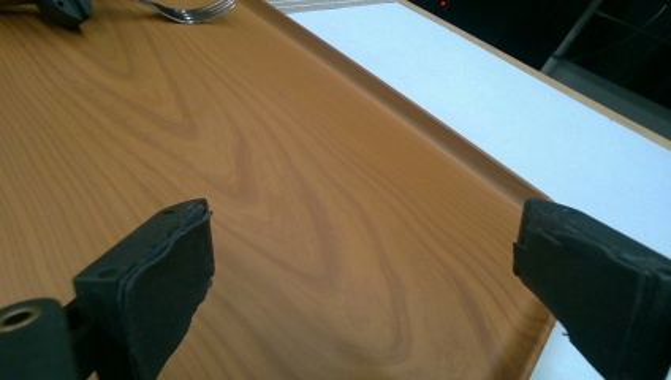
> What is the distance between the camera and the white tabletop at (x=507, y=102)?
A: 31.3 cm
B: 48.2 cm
A
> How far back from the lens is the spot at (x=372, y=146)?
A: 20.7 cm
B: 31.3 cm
A
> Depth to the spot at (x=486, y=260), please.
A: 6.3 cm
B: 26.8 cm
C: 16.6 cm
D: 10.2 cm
C
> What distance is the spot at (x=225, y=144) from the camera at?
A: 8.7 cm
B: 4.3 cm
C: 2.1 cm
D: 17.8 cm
D
